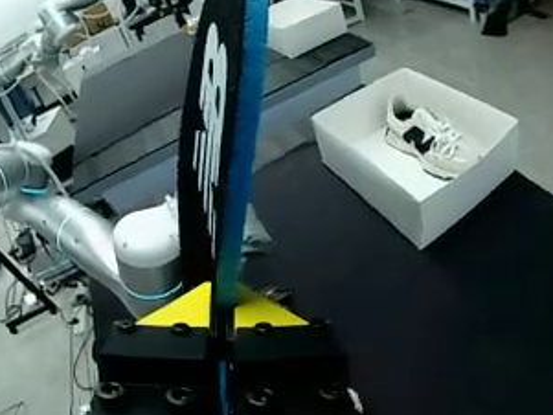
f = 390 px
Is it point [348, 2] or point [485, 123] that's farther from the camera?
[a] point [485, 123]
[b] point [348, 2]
b
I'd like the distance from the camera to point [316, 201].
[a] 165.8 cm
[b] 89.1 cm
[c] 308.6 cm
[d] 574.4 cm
b
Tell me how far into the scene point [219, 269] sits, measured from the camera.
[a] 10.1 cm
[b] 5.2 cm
a
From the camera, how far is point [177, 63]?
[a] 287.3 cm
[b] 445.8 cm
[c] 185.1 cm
c
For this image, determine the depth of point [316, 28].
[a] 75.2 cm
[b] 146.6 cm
b
